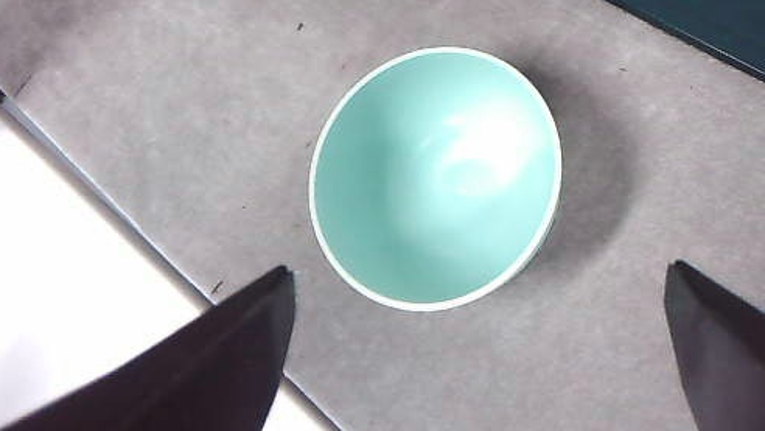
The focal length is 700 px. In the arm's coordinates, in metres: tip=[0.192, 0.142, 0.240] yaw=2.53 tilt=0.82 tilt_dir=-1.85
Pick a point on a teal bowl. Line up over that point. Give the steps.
Teal bowl: at (319, 176)
Where the gripper would land: (637, 365)
Offset right in the picture ~ -0.140 m
Offset up in the picture ~ 0.084 m
Picture right, in the arm's axes = (cos(yaw), sin(yaw)) = (cos(2.53), sin(2.53)) = (-0.819, 0.574)
Picture up, in the arm's axes = (-sin(yaw), cos(yaw)) = (-0.574, -0.819)
Move = offset right * picture right + offset up * picture up = -0.140 * (-0.819, 0.574) + 0.084 * (-0.574, -0.819) = (0.066, -0.149) m
Goal = tip + move = (0.192, 0.142) + (0.066, -0.149) = (0.258, -0.007) m
Distance to move = sqrt(0.066**2 + (-0.149)**2) = 0.163 m
Lined up before the move (within 0.02 m)? 0.163 >= 0.02, so no
